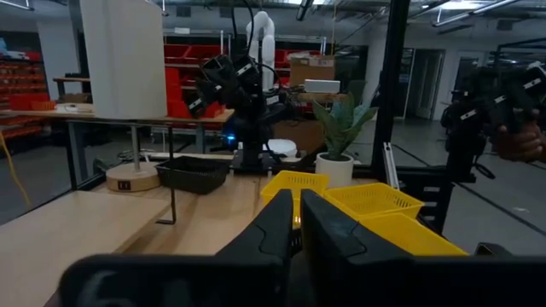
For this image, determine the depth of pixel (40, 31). around 3.811m
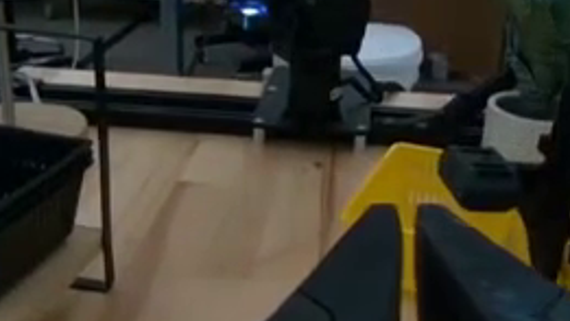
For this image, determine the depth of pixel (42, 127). around 0.694m
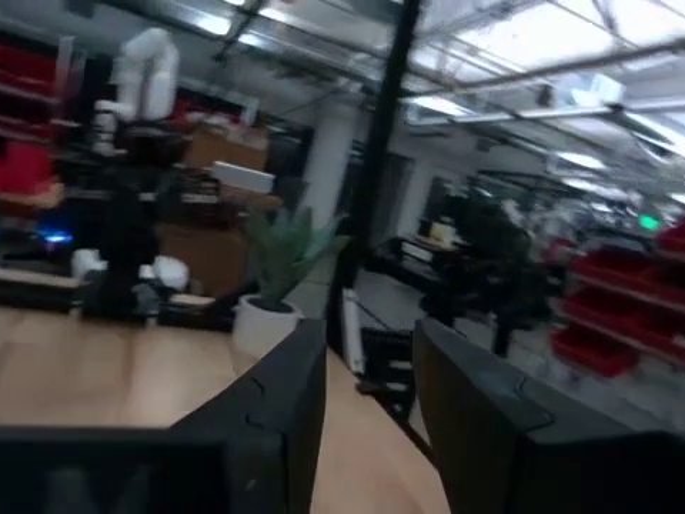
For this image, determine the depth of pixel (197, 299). around 0.882m
